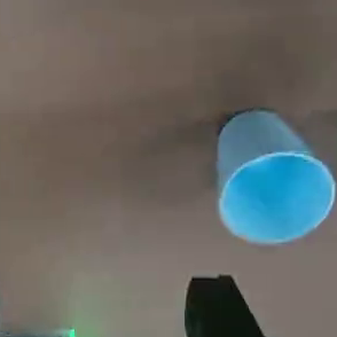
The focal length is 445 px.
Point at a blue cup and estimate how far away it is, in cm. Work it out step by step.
Position in the image: (271, 176)
Edge pixels: (275, 112), (275, 243)
Apparent size = 243 - 112 = 131 px
True size ≈ 10.0 cm
Distance = focal length × true size / apparent size = 445 × 10.0 / 131 = 34.0 cm
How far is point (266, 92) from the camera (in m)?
0.349
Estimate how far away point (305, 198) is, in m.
0.324
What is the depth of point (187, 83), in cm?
34.8
